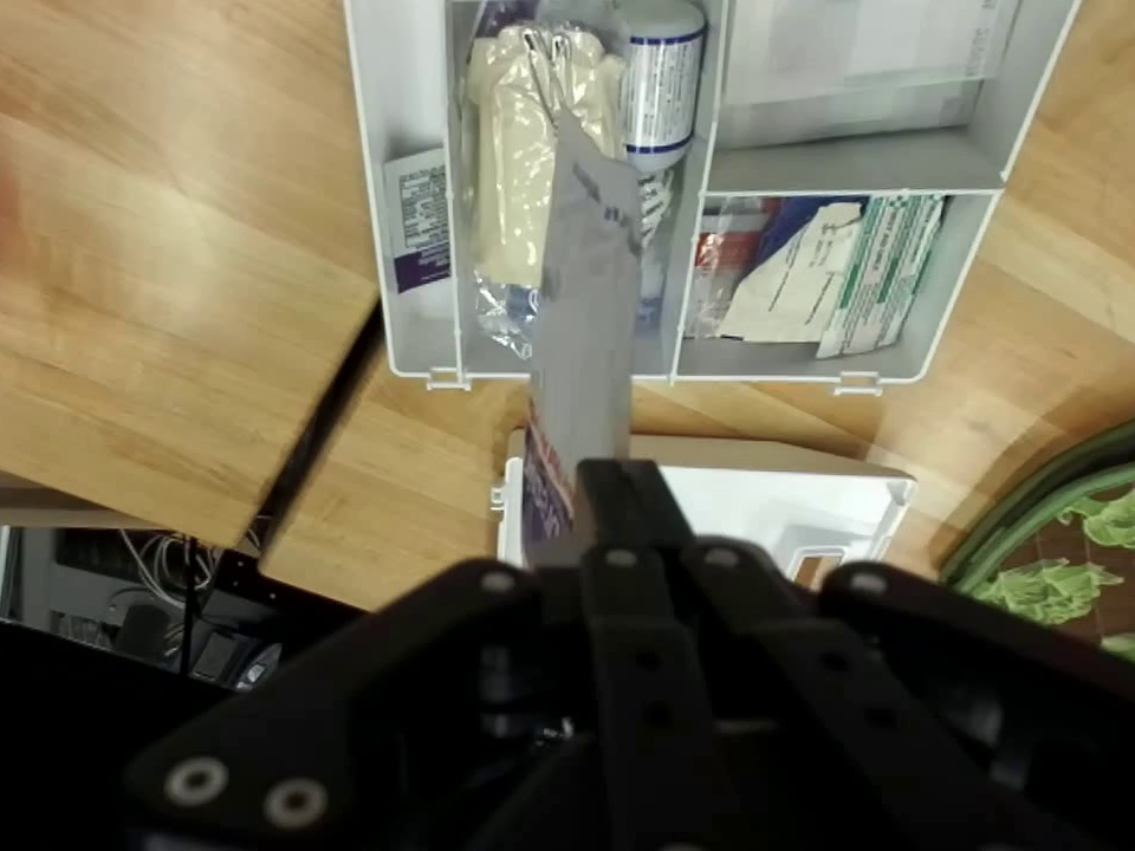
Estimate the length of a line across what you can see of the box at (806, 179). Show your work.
True span: about 11.3 cm
Opposite edges: (686, 157), (990, 214)
Span in the image = sqrt((990 - 686)^2 + (214 - 157)^2) = 309 px
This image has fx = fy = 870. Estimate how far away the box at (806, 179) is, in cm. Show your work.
Depth = focal length * true span / span in the image = 870 * 11.3 / 309 = 31.8 cm
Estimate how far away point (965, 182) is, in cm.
29.8
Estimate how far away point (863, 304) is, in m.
0.360
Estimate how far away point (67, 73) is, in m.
0.343
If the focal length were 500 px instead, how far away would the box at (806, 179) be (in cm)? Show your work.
Depth = focal length * true span / span in the image = 500 * 11.3 / 309 = 18.3 cm
